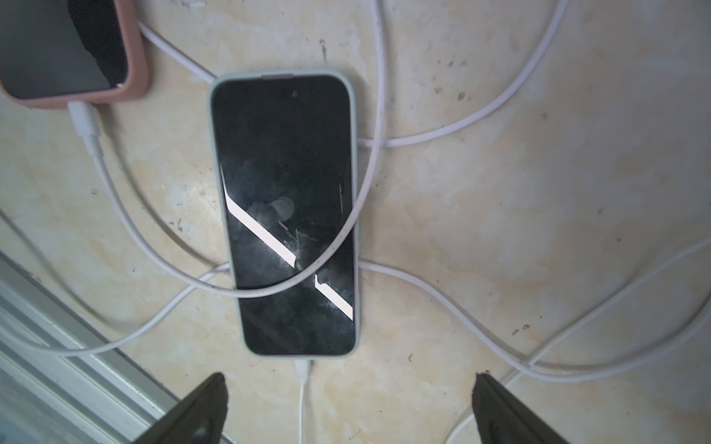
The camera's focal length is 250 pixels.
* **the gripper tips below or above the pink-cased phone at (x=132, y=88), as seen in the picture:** Below
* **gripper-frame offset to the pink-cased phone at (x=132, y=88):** Left by 11.7 centimeters; up by 9.2 centimeters; forward by 8.5 centimeters
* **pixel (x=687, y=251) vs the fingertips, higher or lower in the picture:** Higher
